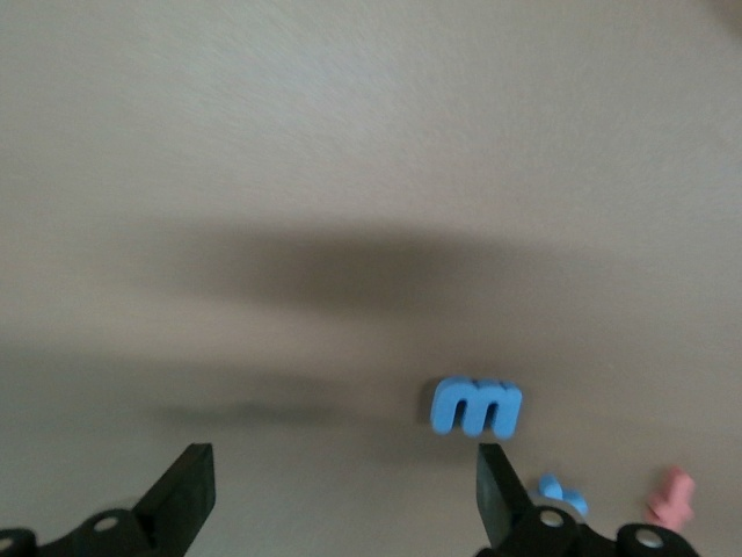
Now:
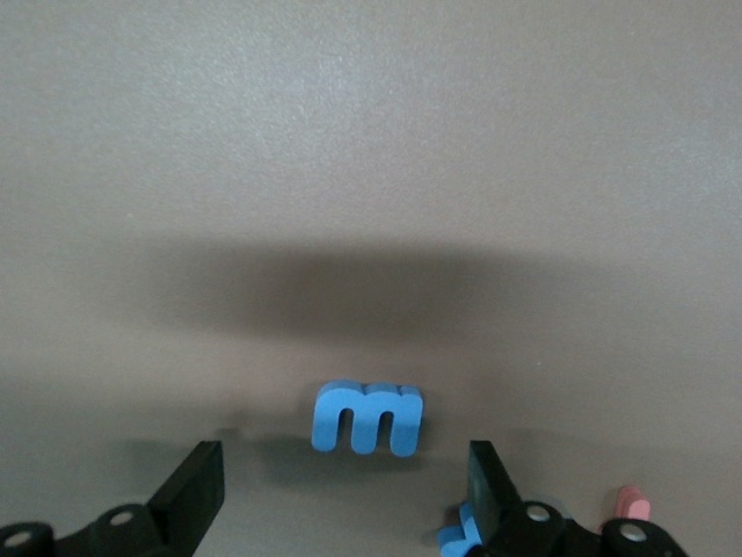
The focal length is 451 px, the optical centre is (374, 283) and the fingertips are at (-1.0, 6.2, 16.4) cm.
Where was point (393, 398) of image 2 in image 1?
[500, 392]
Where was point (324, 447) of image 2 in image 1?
[442, 430]
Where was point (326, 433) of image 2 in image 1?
[445, 419]
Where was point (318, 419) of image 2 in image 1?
[439, 408]
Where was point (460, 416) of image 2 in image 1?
[548, 406]
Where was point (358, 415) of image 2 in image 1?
[471, 405]
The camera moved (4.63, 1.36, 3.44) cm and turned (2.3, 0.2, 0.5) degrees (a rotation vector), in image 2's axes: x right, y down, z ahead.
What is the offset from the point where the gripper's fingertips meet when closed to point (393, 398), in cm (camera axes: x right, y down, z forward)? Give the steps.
In image 1: (500, 392)
Lens distortion: small
With the camera's turn undone = (500, 392) rotated by (-2.3, -0.2, -0.5) degrees = (501, 410)
Parallax in x = 501 − 393 = 108 px
Pixels from centre = 501 − 374 = 127 px
Depth = (focal length × move right − pixels from centre × move ahead) / parallax = (451 × 4.63 − 127 × 3.44) / 108 = (2088.13 − 436.88) / 108 = 1651.25 / 108 = 15.3 cm
Right of the camera = (x − centre x) × depth / focal length = (393 − 374) × 15.3 / 451 = 0.6 cm
Down from the camera = (y − centre y) × depth / focal length = (398 − 283) × 15.3 / 451 = 3.9 cm
From the fingertips = (right, down, depth) − fingertips = (0.6, 3.9, 15.3) − (-1.0, 6.2, 16.4) = (1.6, -2.3, -1.1) cm
Between the fingers? no
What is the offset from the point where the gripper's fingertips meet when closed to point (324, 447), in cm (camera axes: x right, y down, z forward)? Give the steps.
In image 1: (442, 430)
Lens distortion: small
With the camera's turn undone = (442, 430) rotated by (-2.3, -0.2, -0.5) degrees = (443, 450)
Parallax in x = 443 − 324 = 119 px
Pixels from centre = 443 − 374 = 69 px
Depth = (focal length × move right − pixels from centre × move ahead) / parallax = (451 × 4.63 − 69 × 3.44) / 119 = (2088.13 − 237.36) / 119 = 1850.77 / 119 = 15.6 cm
Right of the camera = (x − centre x) × depth / focal length = (324 − 374) × 15.6 / 451 = -1.7 cm
Down from the camera = (y − centre y) × depth / focal length = (447 − 283) × 15.6 / 451 = 5.7 cm
From the fingertips = (right, down, depth) − fingertips = (-1.7, 5.7, 15.6) − (-1.0, 6.2, 16.4) = (-0.7, -0.5, -0.8) cm
Between the fingers? yes
